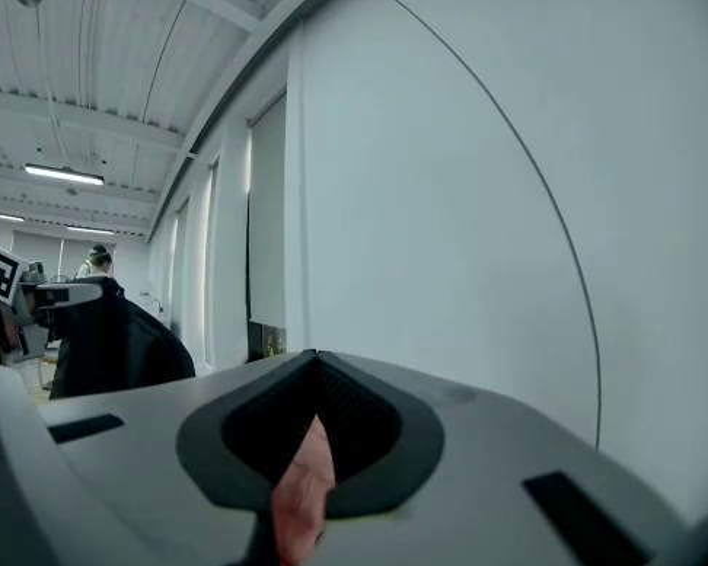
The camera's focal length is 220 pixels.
Quick one: depth of the point at [130, 175]?
Options: 4.02m | 2.16m | 1.16m | 0.63m
2.16m
Report the depth value at the point at [251, 240].
Options: 1.41m | 2.06m
1.41m
Given 3m, is the point at [169, 93] nearer the camera than that?
Options: No | Yes
Yes
Is it the case that the point at [376, 133] lies farther from the camera than the point at [136, 194]?
Options: No | Yes
No
Quick one: the point at [507, 264] nearer the lens than the point at [426, 297]?
Options: Yes | No
Yes
